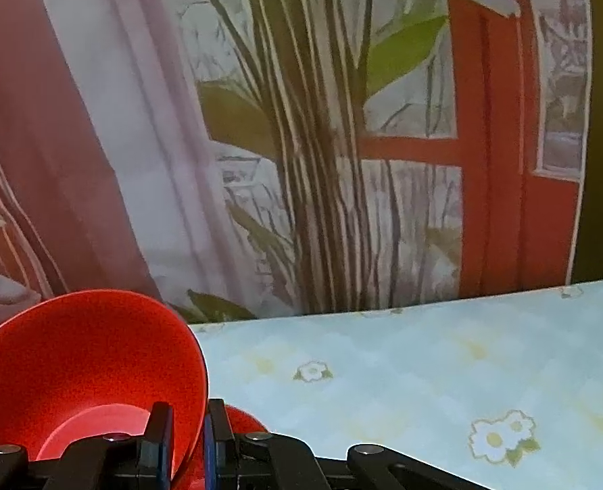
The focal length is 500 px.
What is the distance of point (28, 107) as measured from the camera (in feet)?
1.200

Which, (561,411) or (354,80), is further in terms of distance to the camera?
(354,80)

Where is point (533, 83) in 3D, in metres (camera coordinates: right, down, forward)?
(0.171, -0.116, 0.323)

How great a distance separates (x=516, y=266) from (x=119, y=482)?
0.386 meters

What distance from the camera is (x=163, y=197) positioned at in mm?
416

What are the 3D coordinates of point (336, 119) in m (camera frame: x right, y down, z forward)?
(0.028, -0.090, 0.358)

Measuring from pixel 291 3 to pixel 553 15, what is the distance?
0.183 meters

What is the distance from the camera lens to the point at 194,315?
0.491 metres

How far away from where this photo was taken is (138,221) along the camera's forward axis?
0.433 meters

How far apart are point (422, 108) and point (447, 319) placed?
15.5 cm

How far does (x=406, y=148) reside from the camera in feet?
1.189

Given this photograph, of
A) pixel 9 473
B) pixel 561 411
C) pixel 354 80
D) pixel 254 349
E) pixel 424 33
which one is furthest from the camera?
pixel 254 349

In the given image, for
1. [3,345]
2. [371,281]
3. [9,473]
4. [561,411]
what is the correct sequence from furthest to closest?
1. [371,281]
2. [561,411]
3. [3,345]
4. [9,473]

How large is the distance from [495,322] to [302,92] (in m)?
0.218

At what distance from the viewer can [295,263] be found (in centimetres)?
44.1

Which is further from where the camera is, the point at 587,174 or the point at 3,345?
the point at 587,174

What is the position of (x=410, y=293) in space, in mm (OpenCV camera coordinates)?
(95, 40, 429)

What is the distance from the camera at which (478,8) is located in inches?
11.81

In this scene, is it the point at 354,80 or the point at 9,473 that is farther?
the point at 354,80

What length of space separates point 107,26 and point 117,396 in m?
0.272

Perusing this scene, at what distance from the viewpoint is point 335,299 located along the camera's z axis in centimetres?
45.8

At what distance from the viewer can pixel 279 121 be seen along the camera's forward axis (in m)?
0.366

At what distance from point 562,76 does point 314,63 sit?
181 mm
